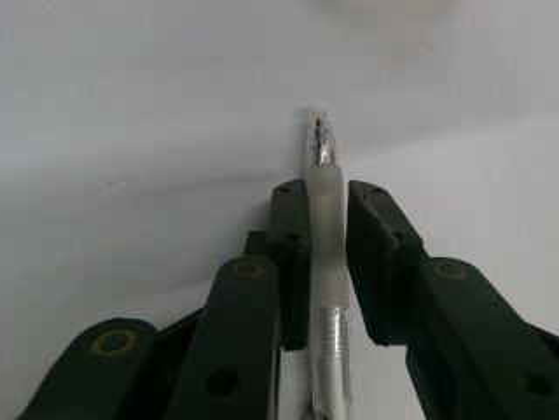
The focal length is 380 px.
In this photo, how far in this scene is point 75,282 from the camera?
0.087 meters

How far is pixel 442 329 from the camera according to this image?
0.060m

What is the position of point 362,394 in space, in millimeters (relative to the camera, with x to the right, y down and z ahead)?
(26, 57, 115)

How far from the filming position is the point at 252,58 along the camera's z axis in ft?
0.338

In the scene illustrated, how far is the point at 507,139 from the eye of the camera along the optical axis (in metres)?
0.142

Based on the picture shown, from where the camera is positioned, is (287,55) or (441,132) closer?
(287,55)

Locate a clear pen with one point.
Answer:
[327, 254]

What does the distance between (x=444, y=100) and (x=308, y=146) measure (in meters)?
0.058

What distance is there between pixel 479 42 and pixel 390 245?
0.347 ft

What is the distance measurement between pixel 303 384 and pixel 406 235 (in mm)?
48

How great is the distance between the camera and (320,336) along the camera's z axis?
9.6cm

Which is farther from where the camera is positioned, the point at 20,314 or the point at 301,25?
the point at 301,25

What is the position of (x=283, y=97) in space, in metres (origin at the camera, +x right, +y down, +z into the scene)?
(0.001, -0.032, 0.107)

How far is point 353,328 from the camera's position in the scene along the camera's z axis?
0.100m

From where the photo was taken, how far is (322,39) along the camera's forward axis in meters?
0.111

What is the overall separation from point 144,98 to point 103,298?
4.8 cm

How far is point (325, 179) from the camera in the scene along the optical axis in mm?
96

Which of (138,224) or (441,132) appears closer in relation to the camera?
(138,224)
